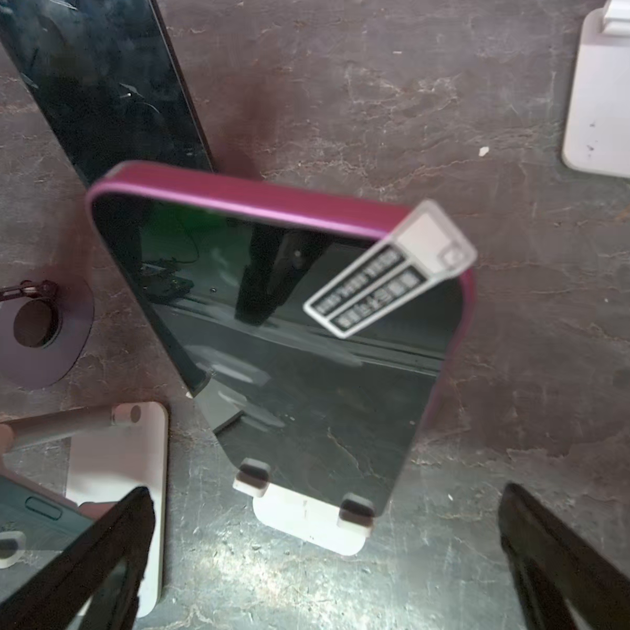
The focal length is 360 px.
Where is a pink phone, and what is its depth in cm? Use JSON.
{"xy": [311, 403], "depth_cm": 9.2}
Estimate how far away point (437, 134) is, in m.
0.241
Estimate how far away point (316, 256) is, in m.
0.055
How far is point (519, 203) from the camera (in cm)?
22.1
